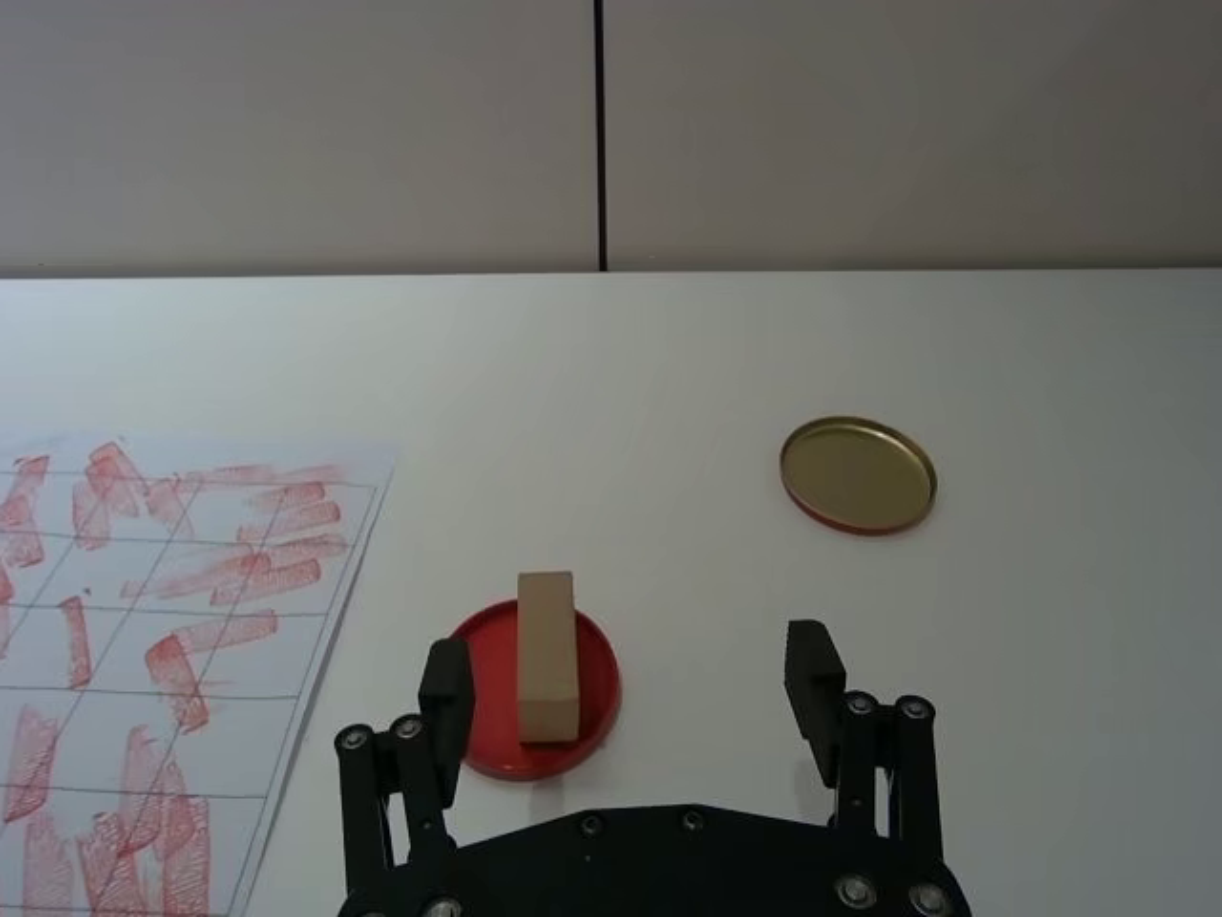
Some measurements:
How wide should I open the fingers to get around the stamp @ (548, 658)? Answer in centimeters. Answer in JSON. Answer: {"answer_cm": 2}
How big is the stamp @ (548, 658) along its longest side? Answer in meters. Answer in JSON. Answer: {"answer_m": 0.05}
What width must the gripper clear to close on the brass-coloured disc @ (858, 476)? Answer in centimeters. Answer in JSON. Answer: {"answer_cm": 7}
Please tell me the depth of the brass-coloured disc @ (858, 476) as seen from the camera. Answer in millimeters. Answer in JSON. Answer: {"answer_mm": 328}
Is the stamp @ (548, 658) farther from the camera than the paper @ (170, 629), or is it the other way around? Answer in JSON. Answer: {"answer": "paper"}
